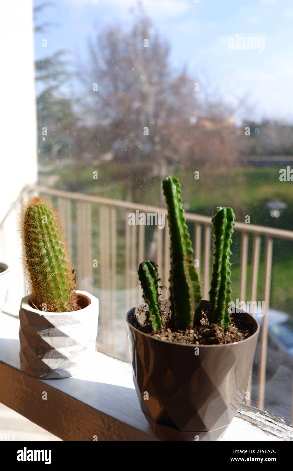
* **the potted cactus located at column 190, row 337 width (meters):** 0.13
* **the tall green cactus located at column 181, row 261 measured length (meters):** 0.15
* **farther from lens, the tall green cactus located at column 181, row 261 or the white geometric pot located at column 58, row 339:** white geometric pot
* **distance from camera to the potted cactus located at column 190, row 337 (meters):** 0.54
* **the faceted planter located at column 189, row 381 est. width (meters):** 0.14
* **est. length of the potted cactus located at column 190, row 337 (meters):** 0.25
